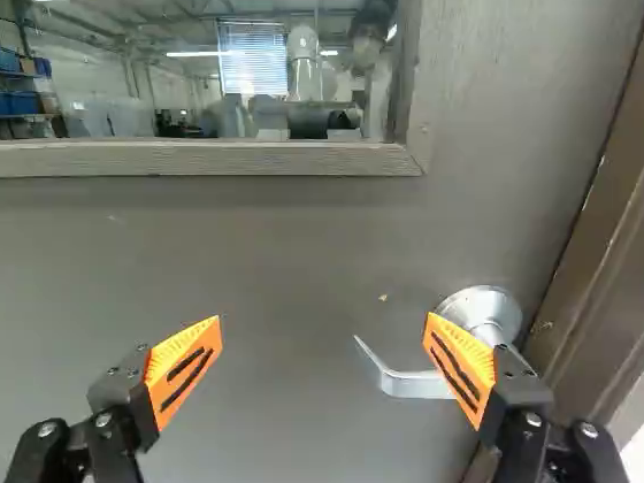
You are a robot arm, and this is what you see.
What depth would a depth sensor at the camera report for the surface at (178, 366)? Use mm. Format: JSON
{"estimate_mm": 136}
How far does the surface at (437, 158) lie from the point of view of this shot? Use mm. Format: JSON
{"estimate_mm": 206}
the depth at the surface at (605, 461)? Use mm. Format: JSON
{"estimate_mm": 84}
the depth at the surface at (160, 334)? Use mm. Format: JSON
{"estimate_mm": 258}
How far is the surface at (605, 461) away from the surface at (360, 130)? Use mm. Format: JSON
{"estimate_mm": 207}
How far does the surface at (182, 283) lie from the point of view of this shot? Use mm. Format: JSON
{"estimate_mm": 239}
